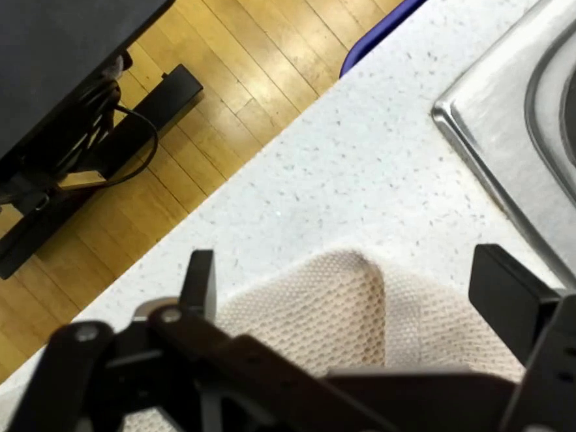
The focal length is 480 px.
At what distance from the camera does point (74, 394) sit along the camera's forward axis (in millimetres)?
85

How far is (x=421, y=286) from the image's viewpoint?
24.8cm

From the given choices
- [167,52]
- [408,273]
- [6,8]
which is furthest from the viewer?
[167,52]

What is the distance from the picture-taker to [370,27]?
112.3cm

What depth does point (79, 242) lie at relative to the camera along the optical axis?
3.625 feet

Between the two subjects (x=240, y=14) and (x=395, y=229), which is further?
(x=240, y=14)

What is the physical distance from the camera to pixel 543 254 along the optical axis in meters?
0.28

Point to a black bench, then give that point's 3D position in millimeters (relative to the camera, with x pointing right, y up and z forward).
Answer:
[80, 21], at (-143, 134, 318)

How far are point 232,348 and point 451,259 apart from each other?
0.682ft

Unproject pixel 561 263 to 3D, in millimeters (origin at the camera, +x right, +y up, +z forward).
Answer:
(153, -27, 279)

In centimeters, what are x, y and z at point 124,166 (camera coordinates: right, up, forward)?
(-38.3, 11.5, 109.1)

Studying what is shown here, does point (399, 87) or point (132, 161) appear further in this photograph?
point (132, 161)

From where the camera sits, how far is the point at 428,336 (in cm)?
24.8

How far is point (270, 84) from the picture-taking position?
3.650ft

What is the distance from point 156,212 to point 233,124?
275 millimetres

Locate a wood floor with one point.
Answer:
(250, 113)

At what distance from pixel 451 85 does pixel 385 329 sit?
13.6 cm

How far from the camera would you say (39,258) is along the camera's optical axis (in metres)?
1.10

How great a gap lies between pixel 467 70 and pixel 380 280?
0.405 ft
